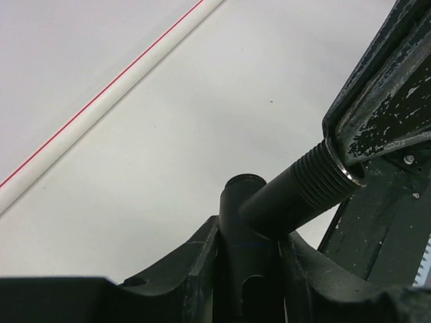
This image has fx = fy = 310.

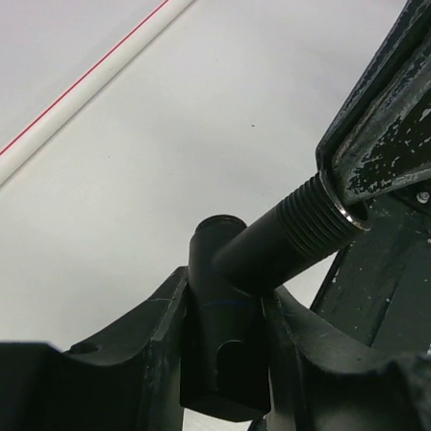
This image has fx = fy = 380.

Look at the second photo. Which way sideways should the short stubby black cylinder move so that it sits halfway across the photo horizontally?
left

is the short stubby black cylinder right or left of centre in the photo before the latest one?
right

